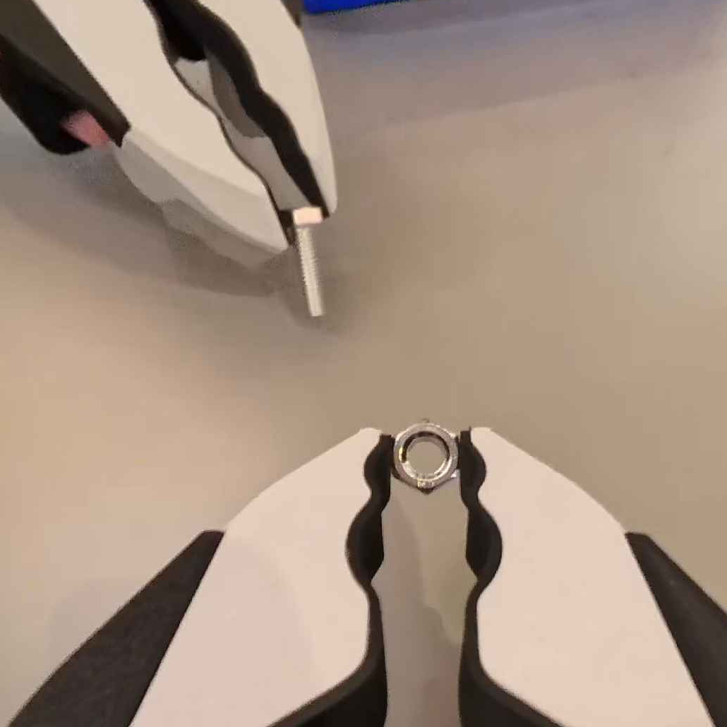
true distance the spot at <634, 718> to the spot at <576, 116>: 29.5 centimeters.
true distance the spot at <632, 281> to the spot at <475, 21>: 18.0 centimeters.
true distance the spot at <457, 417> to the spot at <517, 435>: 2.3 centimeters.
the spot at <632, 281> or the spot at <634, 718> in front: The spot at <634, 718>.
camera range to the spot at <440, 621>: 17.0 centimeters.
